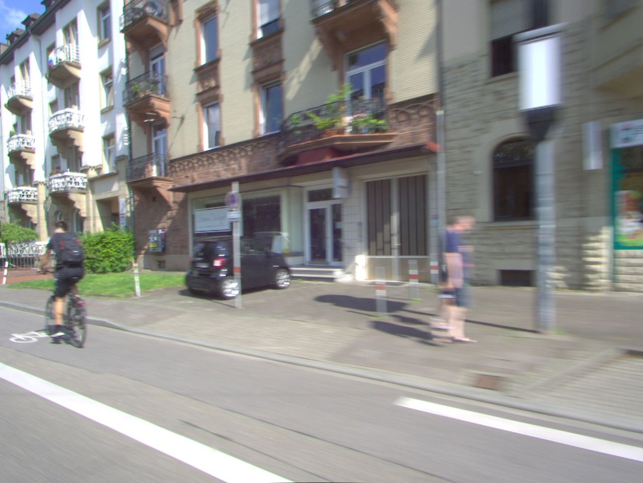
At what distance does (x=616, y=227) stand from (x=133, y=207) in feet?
66.1

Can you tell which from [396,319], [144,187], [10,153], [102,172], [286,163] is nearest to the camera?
[396,319]

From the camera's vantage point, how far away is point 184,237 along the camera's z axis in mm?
18018

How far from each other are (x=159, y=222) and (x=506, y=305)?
646 inches

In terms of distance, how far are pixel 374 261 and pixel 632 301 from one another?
21.2 feet

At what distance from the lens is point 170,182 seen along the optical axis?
1836 centimetres

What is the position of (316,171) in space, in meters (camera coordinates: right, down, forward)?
(-0.19, -2.28, 13.36)

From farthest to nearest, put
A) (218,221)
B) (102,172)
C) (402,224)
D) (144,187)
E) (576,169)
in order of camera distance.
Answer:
(102,172)
(144,187)
(218,221)
(402,224)
(576,169)

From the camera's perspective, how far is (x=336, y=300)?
9.09m

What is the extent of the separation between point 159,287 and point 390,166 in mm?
7675

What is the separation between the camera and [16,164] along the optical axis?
104 ft

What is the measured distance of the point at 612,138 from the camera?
8.61 m

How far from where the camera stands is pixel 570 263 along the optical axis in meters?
9.12

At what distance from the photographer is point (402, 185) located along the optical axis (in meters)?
11.8

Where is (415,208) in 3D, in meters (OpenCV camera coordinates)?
(2.75, -0.92, 11.63)

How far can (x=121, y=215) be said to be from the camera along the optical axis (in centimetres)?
2096

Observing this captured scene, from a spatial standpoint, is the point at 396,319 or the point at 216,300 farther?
the point at 216,300

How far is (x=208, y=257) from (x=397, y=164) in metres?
5.95

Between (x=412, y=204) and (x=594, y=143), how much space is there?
182 inches

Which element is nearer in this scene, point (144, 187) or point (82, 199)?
point (144, 187)

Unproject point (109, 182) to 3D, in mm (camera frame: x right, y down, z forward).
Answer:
(-11741, -3132, 21715)

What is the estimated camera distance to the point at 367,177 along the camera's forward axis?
1259cm

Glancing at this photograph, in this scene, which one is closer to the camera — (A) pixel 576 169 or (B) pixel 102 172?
(A) pixel 576 169
